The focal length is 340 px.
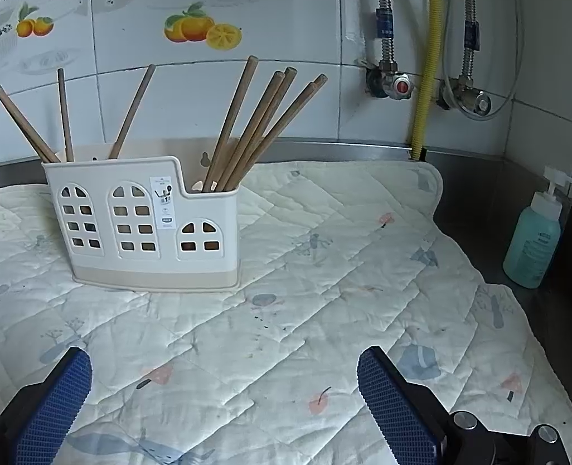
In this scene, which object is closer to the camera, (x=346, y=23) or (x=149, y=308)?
(x=149, y=308)

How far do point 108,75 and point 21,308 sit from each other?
32.1 centimetres

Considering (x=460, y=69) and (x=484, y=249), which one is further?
(x=484, y=249)

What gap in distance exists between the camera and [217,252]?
324 millimetres

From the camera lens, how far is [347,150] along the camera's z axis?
46.3cm

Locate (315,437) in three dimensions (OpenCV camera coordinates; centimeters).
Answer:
(2.6, 13.8, 20.4)

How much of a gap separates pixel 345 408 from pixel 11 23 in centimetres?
62.1

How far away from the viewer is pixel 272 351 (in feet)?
0.902

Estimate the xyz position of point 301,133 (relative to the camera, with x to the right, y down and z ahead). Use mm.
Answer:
(25, -138, 470)

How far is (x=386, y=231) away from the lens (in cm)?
47.8

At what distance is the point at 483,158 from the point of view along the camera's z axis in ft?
1.625

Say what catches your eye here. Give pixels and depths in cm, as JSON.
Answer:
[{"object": "yellow hose", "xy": [432, 15], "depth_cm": 36.9}]

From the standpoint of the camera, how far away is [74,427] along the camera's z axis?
0.599ft

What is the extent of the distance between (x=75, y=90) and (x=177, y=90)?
0.487 ft

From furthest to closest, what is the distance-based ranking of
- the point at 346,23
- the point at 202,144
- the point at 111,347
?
the point at 346,23 → the point at 202,144 → the point at 111,347

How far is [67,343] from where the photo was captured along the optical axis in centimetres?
25.1

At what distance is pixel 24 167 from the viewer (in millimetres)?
394

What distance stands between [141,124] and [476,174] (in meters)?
0.524
